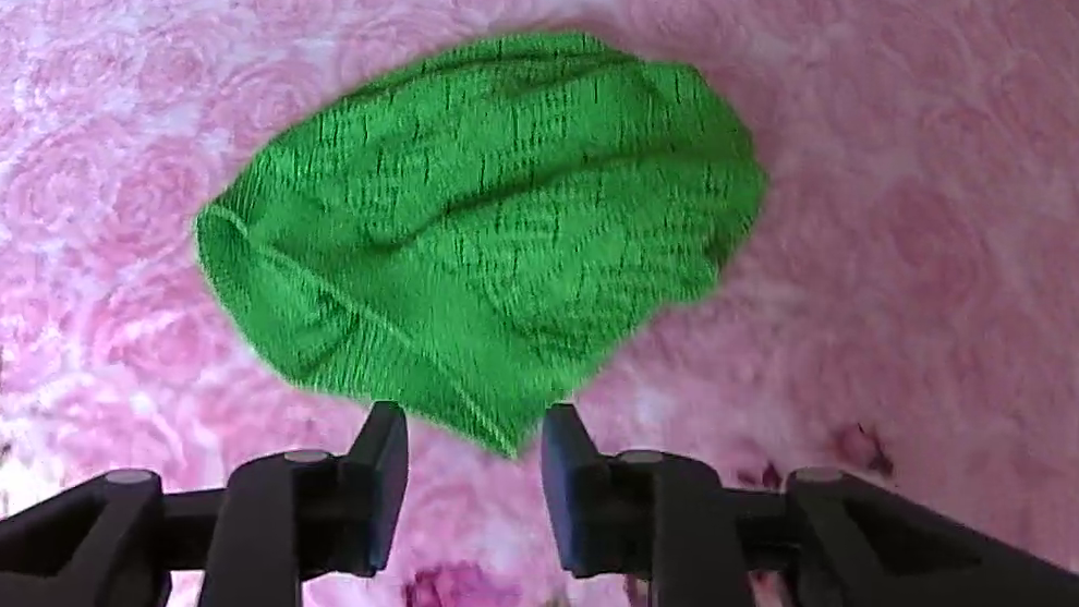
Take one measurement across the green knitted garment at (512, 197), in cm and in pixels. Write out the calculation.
Physical size ≈ 36.1 cm
Edge pixels: (289, 384), (675, 63)
Apparent size = √((675 − 289)² + (384 − 63)²) = 502 px
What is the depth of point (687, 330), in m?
0.536
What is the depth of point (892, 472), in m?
0.462
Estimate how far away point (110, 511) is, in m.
0.085
